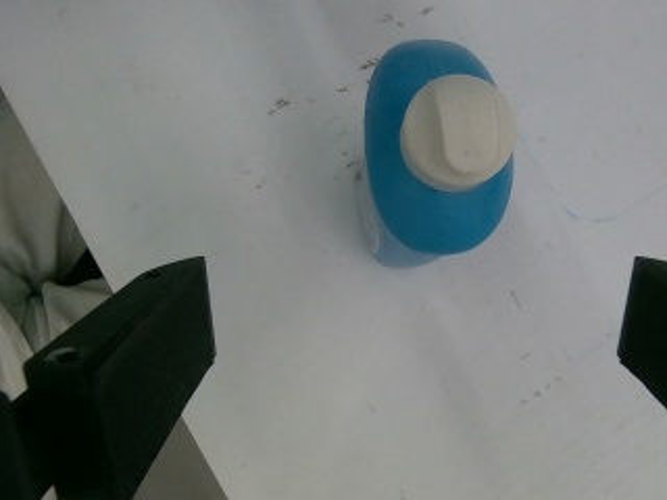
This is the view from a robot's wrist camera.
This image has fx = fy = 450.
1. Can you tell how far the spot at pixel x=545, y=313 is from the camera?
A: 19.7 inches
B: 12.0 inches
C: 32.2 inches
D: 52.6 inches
B
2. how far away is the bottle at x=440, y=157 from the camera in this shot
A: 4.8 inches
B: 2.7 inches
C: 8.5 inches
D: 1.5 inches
A
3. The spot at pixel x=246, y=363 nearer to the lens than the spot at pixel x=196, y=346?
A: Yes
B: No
B
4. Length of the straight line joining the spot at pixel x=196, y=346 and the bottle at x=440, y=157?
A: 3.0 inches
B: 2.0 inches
A
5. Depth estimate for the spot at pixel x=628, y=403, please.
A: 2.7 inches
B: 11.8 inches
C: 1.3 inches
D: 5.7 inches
B
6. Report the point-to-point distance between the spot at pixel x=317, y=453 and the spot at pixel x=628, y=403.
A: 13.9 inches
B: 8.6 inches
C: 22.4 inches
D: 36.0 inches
B
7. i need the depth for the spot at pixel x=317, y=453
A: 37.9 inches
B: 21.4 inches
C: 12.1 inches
C
